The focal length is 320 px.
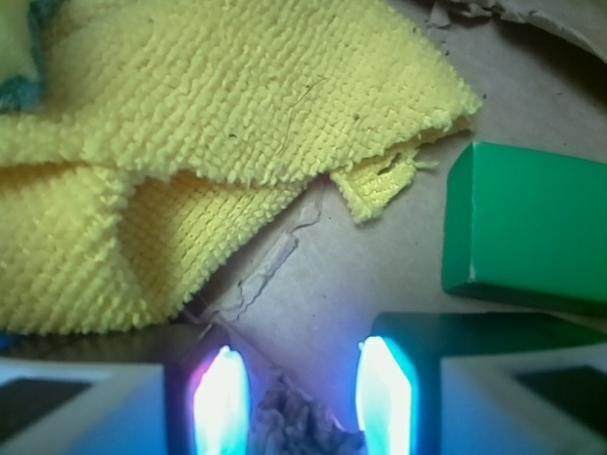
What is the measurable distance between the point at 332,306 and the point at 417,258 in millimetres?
22

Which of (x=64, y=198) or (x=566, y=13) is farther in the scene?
(x=566, y=13)

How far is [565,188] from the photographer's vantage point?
0.06 m

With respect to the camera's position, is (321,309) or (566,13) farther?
(566,13)

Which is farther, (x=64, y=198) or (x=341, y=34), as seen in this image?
(x=341, y=34)

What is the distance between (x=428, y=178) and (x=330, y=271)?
3.3 cm

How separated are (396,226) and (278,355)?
3.8 centimetres

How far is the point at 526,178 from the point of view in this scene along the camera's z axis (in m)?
0.06

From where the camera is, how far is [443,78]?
0.07 meters

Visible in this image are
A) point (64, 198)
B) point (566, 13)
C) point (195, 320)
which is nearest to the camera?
point (64, 198)

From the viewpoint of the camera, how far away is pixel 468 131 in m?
0.08

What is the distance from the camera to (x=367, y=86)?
0.07m

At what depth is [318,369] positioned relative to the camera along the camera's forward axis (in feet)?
0.21

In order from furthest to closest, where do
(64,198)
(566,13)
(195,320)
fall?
1. (566,13)
2. (195,320)
3. (64,198)

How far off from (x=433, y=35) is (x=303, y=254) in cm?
7.1

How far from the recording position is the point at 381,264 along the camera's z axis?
0.231 ft

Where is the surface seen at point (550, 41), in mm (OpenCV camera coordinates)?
(71, -54, 86)

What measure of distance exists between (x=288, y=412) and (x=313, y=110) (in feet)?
0.21

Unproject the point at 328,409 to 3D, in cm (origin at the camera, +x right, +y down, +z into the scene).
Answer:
(0.5, 3.8, 6.5)

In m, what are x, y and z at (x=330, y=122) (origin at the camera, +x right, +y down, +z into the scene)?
(0.006, -0.022, 0.066)

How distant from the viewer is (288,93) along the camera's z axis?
62mm

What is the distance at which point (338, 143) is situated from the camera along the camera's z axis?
6.7 centimetres
